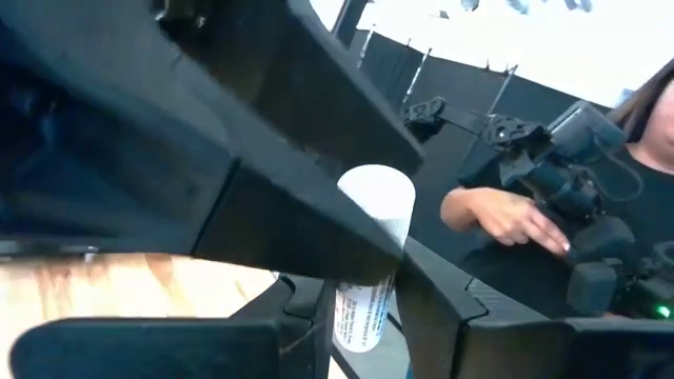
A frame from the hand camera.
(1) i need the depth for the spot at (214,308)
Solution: 55.3 centimetres.
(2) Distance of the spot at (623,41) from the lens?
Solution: 225.5 centimetres.
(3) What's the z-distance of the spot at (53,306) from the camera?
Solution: 43.6 centimetres.
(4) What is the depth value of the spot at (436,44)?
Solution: 280.5 centimetres.
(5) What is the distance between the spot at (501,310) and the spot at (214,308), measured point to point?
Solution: 56.9 centimetres.
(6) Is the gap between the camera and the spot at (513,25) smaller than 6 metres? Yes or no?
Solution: Yes.
